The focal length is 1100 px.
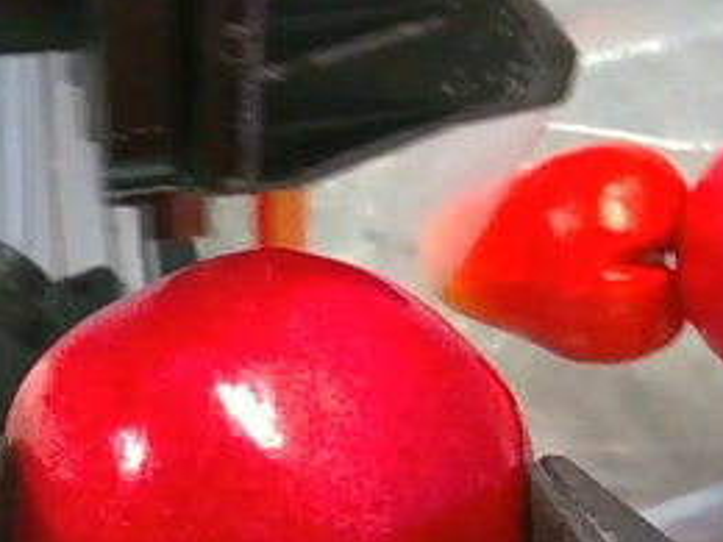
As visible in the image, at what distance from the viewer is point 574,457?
409mm

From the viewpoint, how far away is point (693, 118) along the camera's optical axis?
0.473 meters

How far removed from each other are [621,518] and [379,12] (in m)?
0.108

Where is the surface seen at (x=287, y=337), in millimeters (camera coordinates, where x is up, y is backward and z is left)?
(-8, -125, 9)

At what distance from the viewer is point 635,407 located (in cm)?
41.2

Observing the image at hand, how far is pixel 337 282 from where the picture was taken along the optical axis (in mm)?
134

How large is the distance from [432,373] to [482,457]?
0.038 ft

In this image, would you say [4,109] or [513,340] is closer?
[513,340]

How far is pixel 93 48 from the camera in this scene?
0.159 m

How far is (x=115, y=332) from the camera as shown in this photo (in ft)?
0.429

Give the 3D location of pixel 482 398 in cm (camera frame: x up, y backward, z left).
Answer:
(-1.6, -13.3, -1.5)

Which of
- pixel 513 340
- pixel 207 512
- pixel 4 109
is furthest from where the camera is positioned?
pixel 4 109

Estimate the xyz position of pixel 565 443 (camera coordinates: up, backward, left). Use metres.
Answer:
(-0.066, -0.413, -0.077)

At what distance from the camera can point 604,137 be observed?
48.4 centimetres

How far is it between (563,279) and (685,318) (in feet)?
0.116

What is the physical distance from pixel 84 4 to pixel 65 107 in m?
0.459

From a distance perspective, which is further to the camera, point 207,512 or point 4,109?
point 4,109

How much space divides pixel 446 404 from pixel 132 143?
0.066 metres

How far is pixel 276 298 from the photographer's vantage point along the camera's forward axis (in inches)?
5.10

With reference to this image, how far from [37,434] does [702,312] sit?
0.667 ft

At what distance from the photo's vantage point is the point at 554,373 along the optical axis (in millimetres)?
429

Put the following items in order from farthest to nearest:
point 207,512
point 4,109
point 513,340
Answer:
1. point 4,109
2. point 513,340
3. point 207,512
